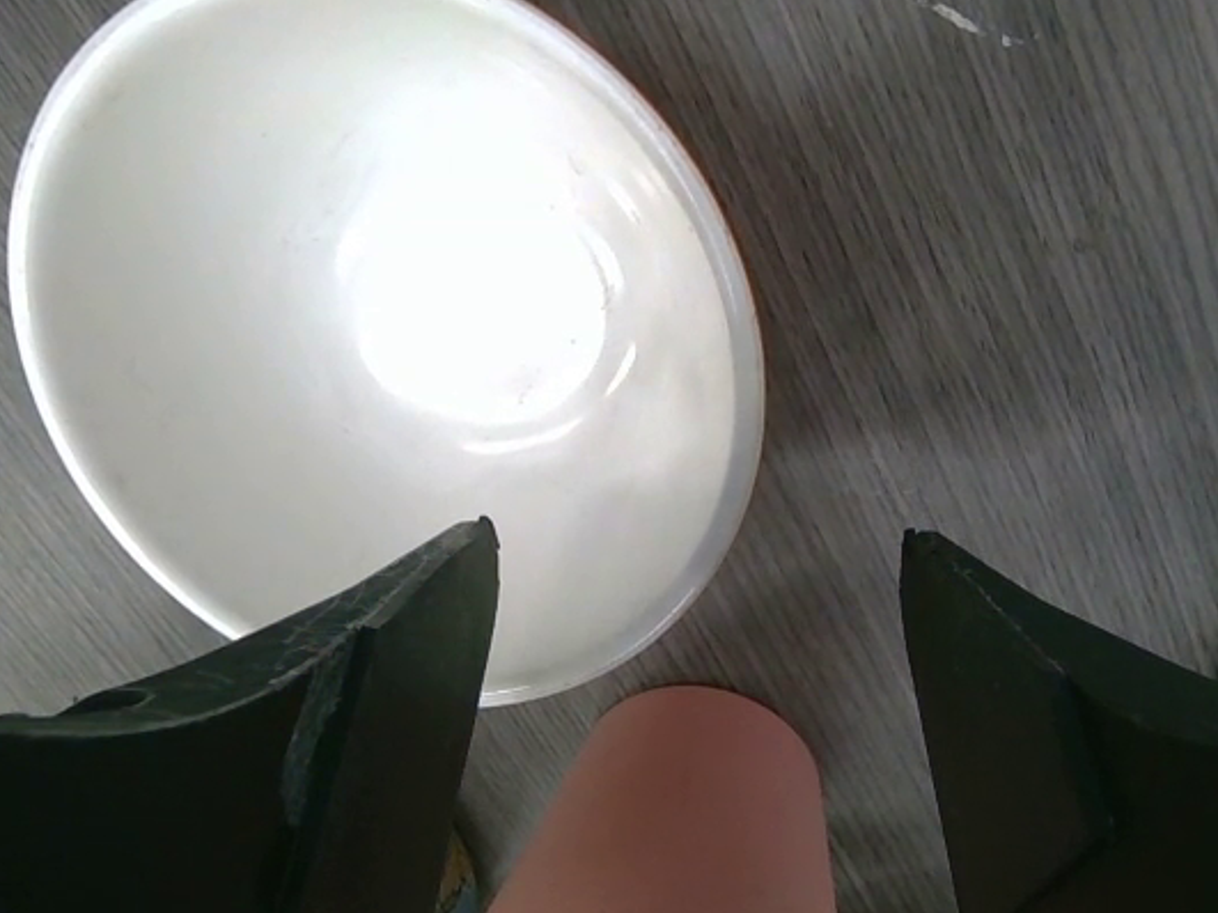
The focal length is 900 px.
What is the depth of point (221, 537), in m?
0.156
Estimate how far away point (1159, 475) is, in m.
0.180
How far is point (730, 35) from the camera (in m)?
0.160
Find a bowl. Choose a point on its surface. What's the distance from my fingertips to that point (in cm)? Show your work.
Where the fingertips would meet: at (695, 548), depth ~ 14.9 cm
Bowl: at (375, 274), depth ~ 17.4 cm
Forward = object depth - fingertip depth = 17.4 - 14.9 = 2.5 cm
Right of the fingertips ~ -6.3 cm
Down from the fingertips ~ -5.0 cm
Distance = sqrt(forward**2 + right**2 + down**2) = sqrt(2.5**2 + (-6.3)**2 + (-5.0)**2) = 8.4 cm
